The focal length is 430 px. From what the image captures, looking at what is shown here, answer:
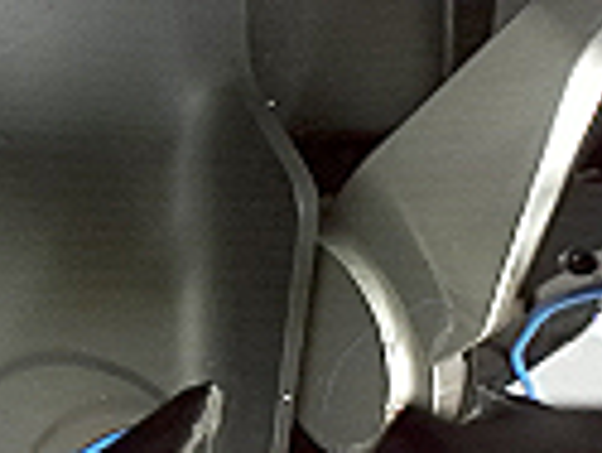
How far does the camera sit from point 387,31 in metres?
0.284

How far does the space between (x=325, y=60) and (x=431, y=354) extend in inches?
6.80

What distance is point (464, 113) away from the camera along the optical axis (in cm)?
15.0

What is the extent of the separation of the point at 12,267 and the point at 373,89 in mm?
231

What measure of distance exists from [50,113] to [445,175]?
0.468ft

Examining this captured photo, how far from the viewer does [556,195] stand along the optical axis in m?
0.142

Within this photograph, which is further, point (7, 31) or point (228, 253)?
point (228, 253)

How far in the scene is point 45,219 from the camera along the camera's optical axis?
0.511 feet

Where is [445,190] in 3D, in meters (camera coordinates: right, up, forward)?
(0.051, 0.013, 0.159)

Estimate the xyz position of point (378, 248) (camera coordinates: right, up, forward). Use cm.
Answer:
(3.1, -0.9, 18.1)

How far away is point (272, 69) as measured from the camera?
9.18 inches

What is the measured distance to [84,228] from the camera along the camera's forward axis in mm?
166

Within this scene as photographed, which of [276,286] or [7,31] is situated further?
[276,286]

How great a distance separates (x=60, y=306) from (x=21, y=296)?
0.049 feet

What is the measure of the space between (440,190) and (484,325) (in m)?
0.051

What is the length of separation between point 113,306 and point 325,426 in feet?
0.376

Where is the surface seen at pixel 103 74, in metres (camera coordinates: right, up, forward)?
(-0.074, 0.057, 0.157)

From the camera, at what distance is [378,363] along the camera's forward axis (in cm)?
18.0

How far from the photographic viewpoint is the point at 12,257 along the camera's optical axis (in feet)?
0.494

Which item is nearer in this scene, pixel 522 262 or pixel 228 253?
pixel 522 262

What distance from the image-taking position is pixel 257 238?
18.7cm
